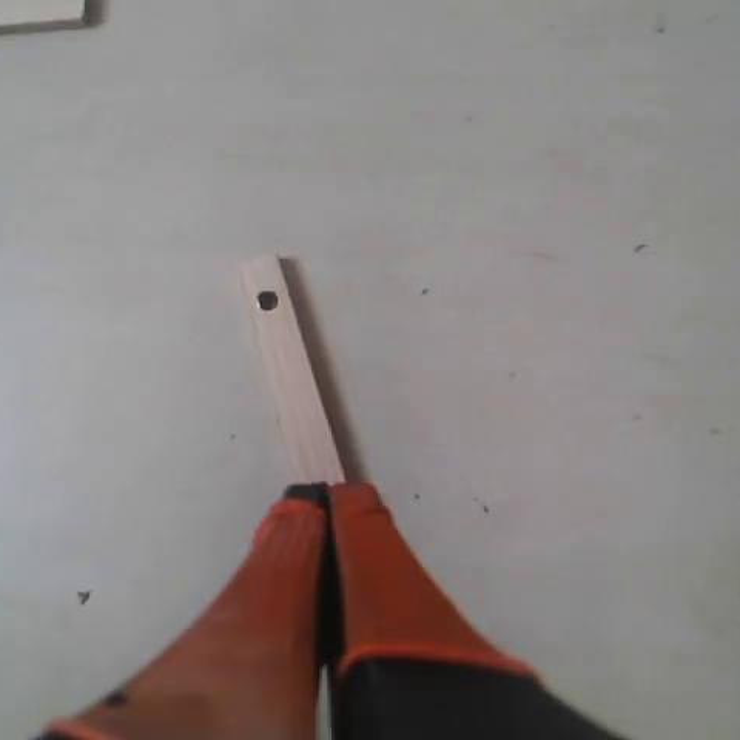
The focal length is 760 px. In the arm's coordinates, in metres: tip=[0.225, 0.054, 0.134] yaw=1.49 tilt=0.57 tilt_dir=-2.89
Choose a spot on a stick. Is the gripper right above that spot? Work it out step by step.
Stick: pixel (302, 423)
Going straight down, the gripper lands at: (410, 505)
Offset right in the picture ≈ -0.039 m
Offset up in the picture ≈ 0.028 m
Picture right, in the arm's axes = (cos(yaw), sin(yaw)) = (cos(1.49), sin(1.49)) = (0.081, 0.997)
Picture up, in the arm's axes = (-sin(yaw), cos(yaw)) = (-0.997, 0.081)
Move = offset right × picture right + offset up × picture up = -0.039 × (0.081, 0.997) + 0.028 × (-0.997, 0.081) = (-0.031, -0.037) m
Goal = tip + move = (0.225, 0.054) + (-0.031, -0.037) = (0.194, 0.017) m
Distance to move = √((-0.031)² + (-0.037)²) = 0.048 m
Lined up (within 0.02 m)? 0.048 ≥ 0.02, so no
